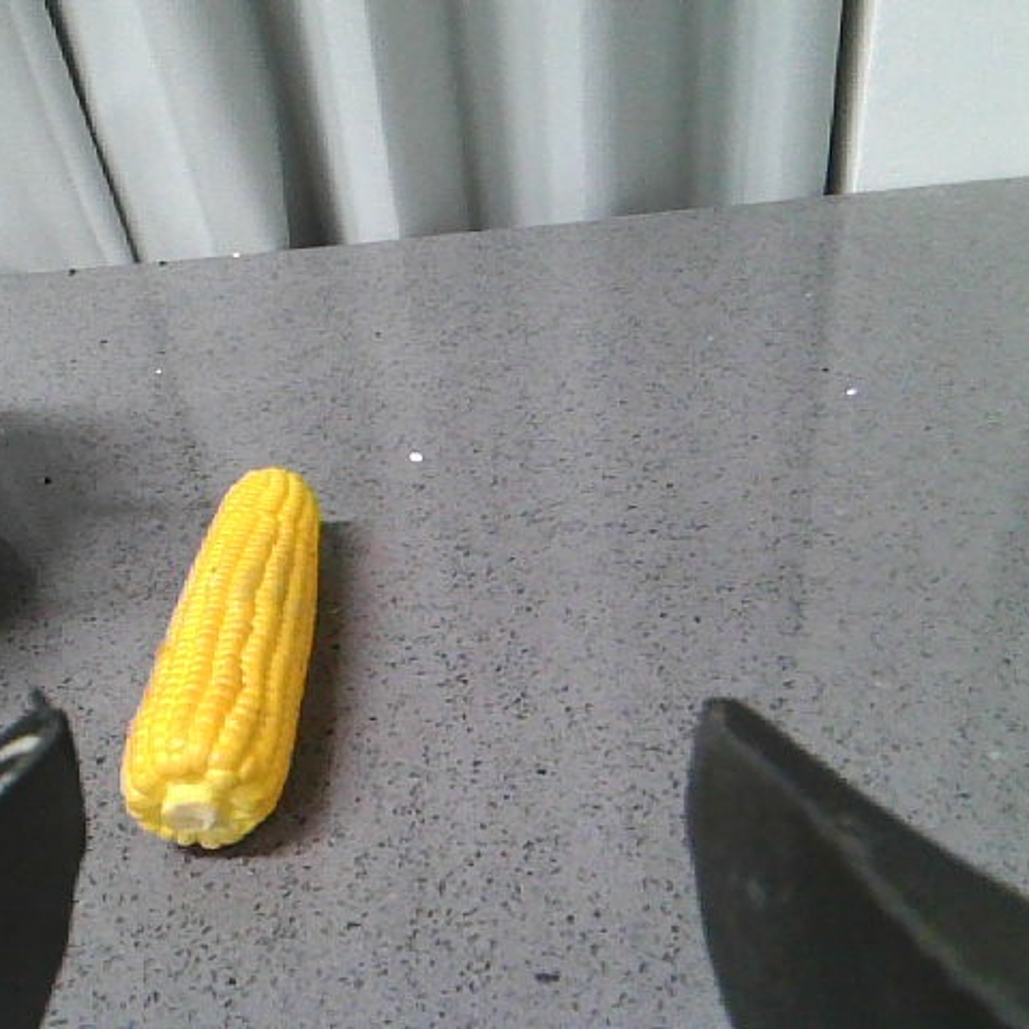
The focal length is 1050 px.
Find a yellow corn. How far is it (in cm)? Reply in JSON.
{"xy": [211, 738], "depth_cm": 29.7}
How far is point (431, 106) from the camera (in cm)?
67.4
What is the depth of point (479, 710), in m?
0.352
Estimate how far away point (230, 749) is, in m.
0.297
